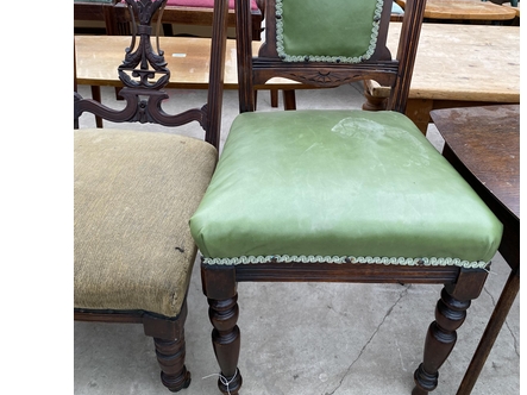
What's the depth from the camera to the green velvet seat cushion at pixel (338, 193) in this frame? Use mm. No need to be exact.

797 mm

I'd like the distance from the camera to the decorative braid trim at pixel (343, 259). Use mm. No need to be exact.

808 mm

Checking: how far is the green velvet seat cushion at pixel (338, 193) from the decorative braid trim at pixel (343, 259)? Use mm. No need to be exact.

106 mm

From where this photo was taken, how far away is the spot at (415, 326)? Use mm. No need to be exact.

1139 mm

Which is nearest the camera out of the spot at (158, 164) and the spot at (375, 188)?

the spot at (375, 188)

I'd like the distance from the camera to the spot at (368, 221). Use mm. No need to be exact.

775 mm

